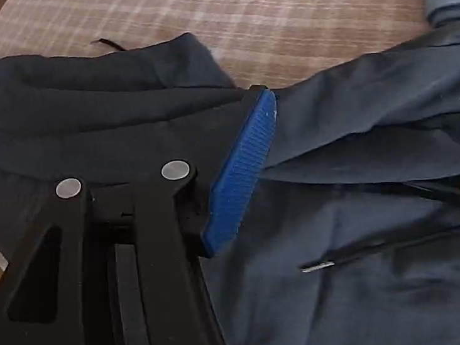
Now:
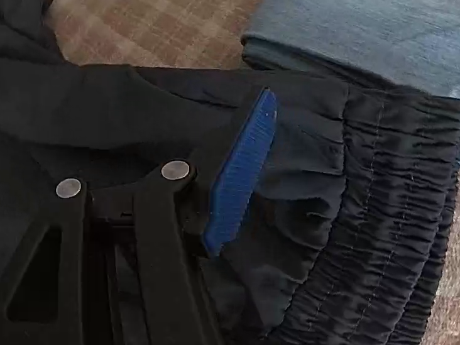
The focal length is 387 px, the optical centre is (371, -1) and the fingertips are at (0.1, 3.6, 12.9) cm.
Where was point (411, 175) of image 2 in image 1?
out of view
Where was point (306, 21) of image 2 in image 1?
out of view
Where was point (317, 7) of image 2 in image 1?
out of view
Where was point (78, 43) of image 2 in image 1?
[261, 78]
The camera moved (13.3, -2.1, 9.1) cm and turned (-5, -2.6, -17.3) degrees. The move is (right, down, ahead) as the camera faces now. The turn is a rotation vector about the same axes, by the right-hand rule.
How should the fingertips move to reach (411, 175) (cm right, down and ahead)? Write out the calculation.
Match in image 1: out of view, so can't triangulate
Depth ≈ 15.1 cm
Right of the camera ≈ 1.7 cm
Down from the camera ≈ 7.4 cm
Offset = (right, down, depth) - fingertips = (1.7, 7.4, 15.1) - (0.1, 3.6, 12.9) = (1.6, 3.8, 2.2) cm
Between the fingers? no
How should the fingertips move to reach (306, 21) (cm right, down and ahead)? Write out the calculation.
Match in image 1: out of view, so can't triangulate
Depth ≈ 21.1 cm
Right of the camera = (x - centre x) × depth / focal length = (306 - 371) × 21.1 / 387 = -3.5 cm
Down from the camera = (y - centre y) × depth / focal length = (21 - (-1)) × 21.1 / 387 = 1.2 cm
Offset = (right, down, depth) - fingertips = (-3.5, 1.2, 21.1) - (0.1, 3.6, 12.9) = (-3.6, -2.4, 8.2) cm
Between the fingers? no
